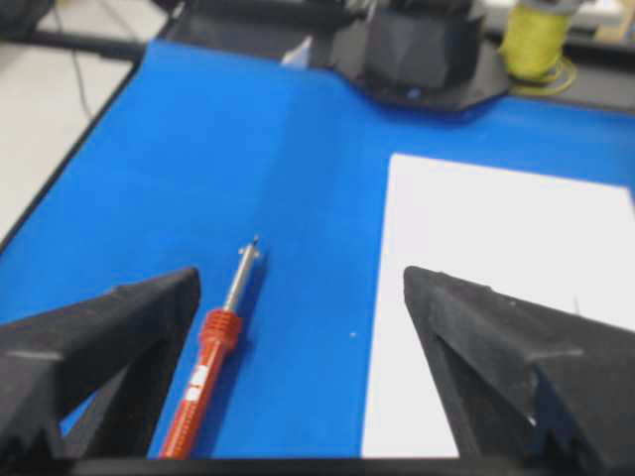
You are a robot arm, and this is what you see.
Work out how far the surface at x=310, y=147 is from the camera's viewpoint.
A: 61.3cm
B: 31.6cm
A
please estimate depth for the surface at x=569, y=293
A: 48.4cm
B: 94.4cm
A
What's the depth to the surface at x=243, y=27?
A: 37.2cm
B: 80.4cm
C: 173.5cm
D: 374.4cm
B
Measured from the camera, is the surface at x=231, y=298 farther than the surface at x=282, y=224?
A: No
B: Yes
A
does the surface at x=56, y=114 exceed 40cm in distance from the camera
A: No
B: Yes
B
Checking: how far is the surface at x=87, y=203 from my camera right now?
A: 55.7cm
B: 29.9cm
A
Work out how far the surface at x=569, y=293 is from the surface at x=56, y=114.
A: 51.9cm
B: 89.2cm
A
